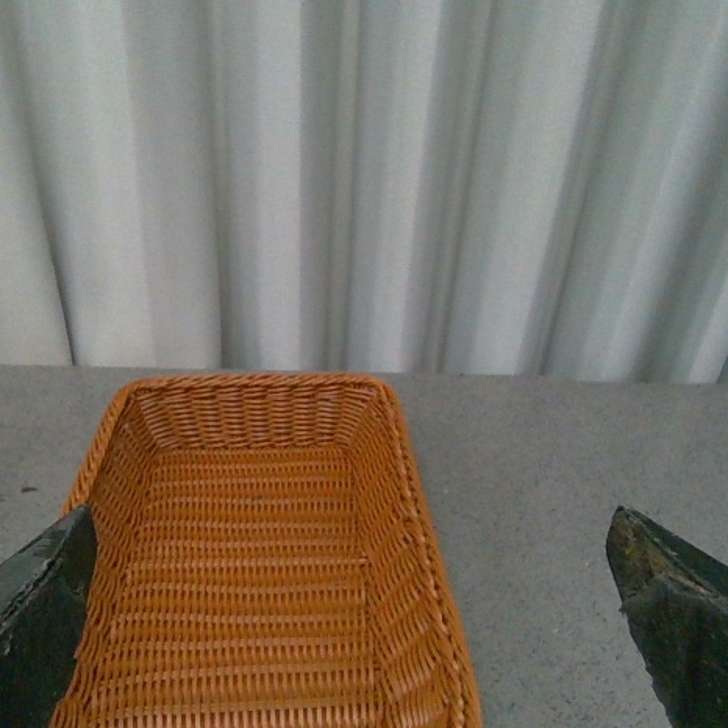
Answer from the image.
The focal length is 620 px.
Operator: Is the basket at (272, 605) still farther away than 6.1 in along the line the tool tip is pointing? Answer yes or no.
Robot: yes
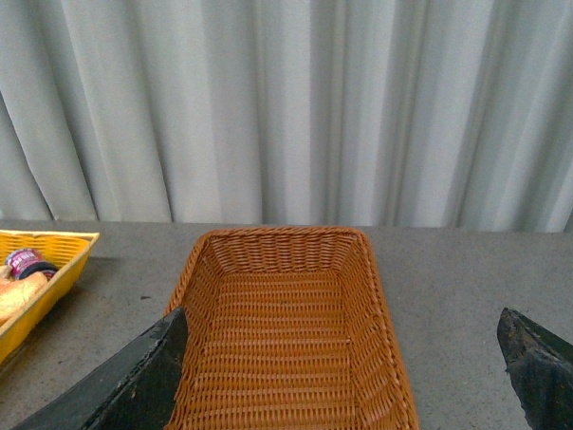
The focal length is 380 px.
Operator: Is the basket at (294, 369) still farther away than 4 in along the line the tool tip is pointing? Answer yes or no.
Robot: yes
